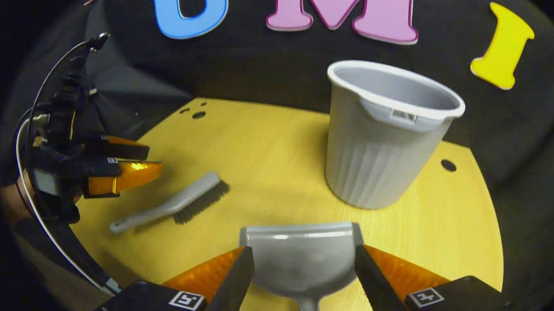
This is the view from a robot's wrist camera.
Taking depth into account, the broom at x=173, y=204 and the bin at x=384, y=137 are 35.1 centimetres apart.
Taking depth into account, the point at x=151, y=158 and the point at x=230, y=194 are 31.5 centimetres apart.
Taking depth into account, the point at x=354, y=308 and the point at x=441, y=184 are 36.5 centimetres apart.
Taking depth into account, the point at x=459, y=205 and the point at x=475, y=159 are 27.2 centimetres apart.
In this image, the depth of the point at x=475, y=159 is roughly 41.3 centimetres.
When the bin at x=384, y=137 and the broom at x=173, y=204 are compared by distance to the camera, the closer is the bin.
